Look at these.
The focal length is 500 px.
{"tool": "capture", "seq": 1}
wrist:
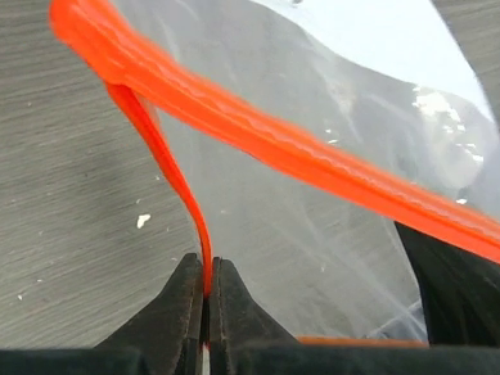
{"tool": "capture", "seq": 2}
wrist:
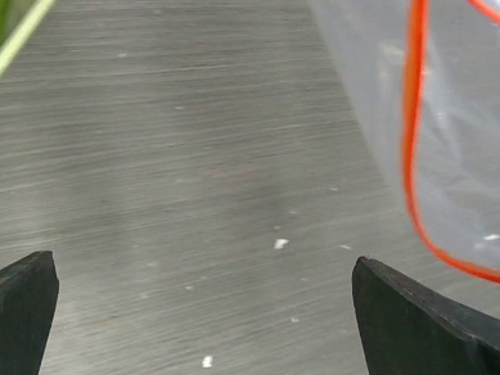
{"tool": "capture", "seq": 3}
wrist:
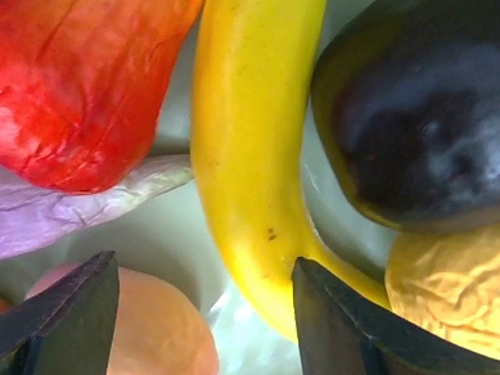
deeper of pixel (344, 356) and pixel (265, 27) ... pixel (265, 27)
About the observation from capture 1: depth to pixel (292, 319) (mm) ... 412
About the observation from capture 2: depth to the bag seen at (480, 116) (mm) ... 514
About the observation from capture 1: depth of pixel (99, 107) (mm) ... 275
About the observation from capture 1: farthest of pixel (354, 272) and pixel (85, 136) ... pixel (354, 272)
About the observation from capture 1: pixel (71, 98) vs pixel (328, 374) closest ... pixel (328, 374)
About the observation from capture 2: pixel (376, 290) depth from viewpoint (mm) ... 130
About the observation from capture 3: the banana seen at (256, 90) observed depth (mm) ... 122
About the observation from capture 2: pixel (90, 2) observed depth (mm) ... 340
